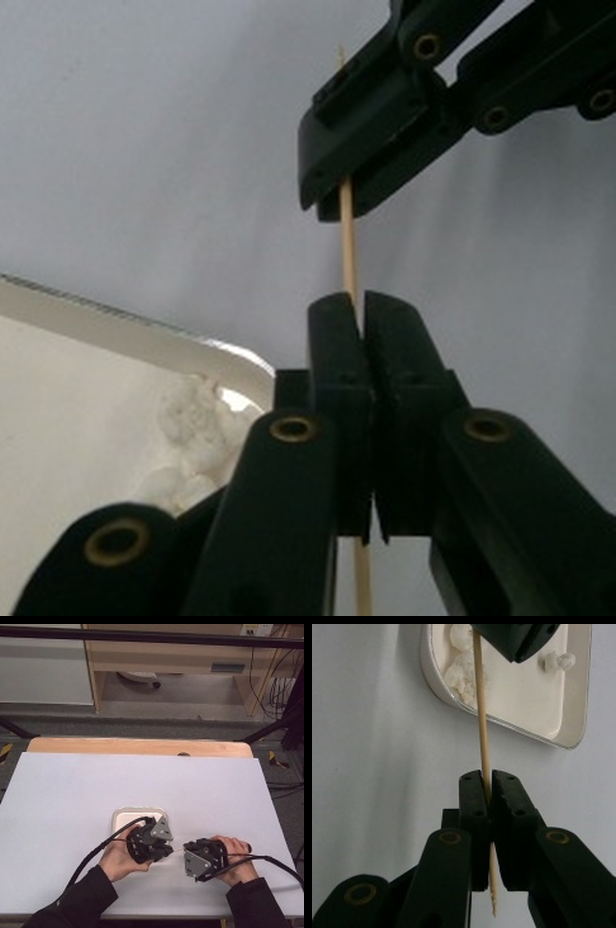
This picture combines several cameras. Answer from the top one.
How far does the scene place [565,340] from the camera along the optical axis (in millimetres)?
171

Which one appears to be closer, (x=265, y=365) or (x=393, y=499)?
(x=393, y=499)

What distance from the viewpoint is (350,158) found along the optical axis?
0.13 m

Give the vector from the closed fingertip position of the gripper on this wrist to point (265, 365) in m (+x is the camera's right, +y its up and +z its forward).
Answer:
(-0.020, -0.008, 0.036)

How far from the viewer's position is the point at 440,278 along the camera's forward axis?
180mm

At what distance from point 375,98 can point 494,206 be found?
0.272 feet

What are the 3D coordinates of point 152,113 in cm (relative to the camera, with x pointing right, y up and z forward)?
(-5.8, 7.2, 20.7)

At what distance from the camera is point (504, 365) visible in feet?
0.55

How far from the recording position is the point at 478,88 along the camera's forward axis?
12.4 centimetres

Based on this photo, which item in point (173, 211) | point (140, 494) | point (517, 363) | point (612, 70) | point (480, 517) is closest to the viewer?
point (480, 517)

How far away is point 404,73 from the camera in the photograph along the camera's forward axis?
11.7 cm

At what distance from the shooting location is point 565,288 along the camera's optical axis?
0.18m

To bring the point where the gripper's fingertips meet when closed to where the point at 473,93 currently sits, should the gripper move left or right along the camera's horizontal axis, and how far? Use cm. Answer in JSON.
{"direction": "right", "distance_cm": 2.9}

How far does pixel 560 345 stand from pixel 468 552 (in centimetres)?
11.9

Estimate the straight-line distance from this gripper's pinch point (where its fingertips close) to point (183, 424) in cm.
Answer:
6.1

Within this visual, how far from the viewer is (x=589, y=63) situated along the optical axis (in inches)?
4.46

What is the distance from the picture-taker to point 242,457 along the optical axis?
0.07m

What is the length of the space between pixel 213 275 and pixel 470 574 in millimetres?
132

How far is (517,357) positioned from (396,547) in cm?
6.6

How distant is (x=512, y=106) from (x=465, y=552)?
0.09 metres

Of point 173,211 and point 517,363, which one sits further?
point 173,211

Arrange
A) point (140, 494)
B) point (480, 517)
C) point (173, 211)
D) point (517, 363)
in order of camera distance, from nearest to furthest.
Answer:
point (480, 517), point (140, 494), point (517, 363), point (173, 211)

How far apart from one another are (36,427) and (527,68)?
0.516 ft

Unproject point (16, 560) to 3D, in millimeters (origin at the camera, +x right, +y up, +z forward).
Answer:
(-78, -68, 147)

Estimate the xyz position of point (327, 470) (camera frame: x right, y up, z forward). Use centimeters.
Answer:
(0.2, -1.9, 6.4)

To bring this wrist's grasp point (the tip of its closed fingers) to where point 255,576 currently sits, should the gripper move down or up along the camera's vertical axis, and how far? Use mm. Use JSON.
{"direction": "down", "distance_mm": 17}
